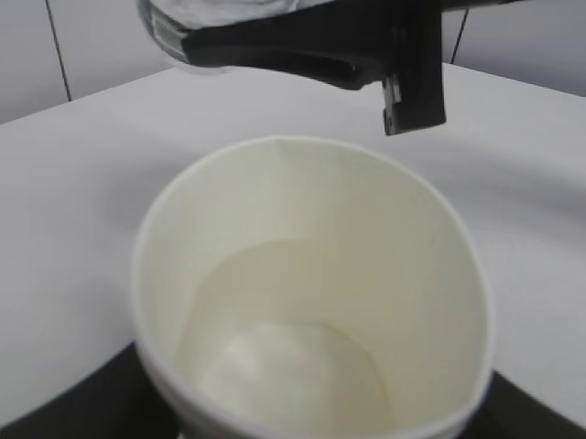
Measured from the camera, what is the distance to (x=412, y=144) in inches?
15.51

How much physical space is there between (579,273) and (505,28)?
0.43 meters

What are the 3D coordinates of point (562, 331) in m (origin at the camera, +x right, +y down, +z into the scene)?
(0.135, 0.064, 0.228)

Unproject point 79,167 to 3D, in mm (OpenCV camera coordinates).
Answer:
(-149, -26, 317)

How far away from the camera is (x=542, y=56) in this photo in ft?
1.88

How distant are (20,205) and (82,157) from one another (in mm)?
64

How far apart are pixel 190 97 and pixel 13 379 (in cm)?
31.0

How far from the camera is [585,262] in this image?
276 millimetres

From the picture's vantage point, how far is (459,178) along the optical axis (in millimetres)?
349

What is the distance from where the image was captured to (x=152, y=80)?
467 millimetres

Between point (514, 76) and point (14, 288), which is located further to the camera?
point (514, 76)

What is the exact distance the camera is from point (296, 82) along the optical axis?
49.7 cm

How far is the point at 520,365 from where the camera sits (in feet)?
0.69

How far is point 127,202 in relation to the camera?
0.29 metres

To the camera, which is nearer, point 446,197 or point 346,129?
point 446,197

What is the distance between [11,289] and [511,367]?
0.785ft

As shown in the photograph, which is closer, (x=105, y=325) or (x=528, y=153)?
(x=105, y=325)
